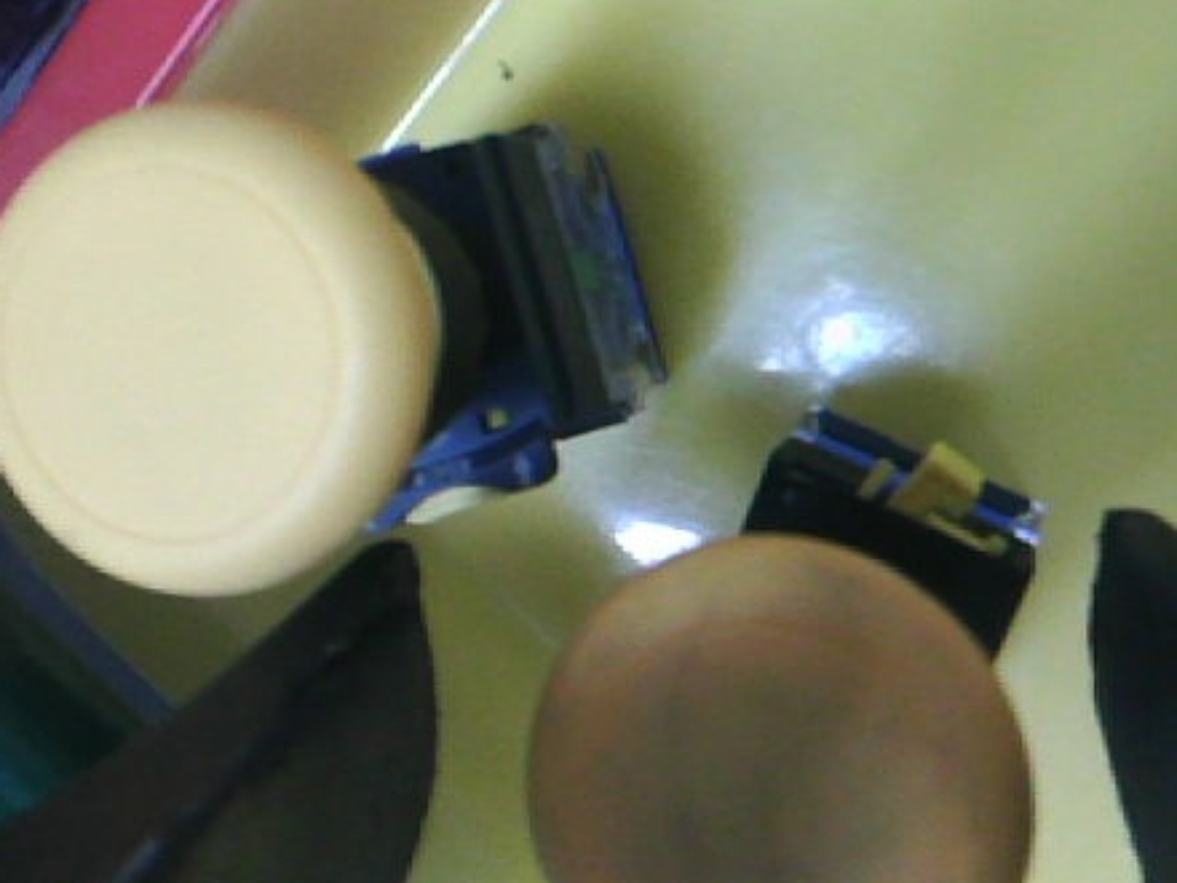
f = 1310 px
From the look of it, the yellow button at (204, 314) is 10.2 centimetres from the camera.
The yellow button at (204, 314) is approximately 3.8 centimetres in width.
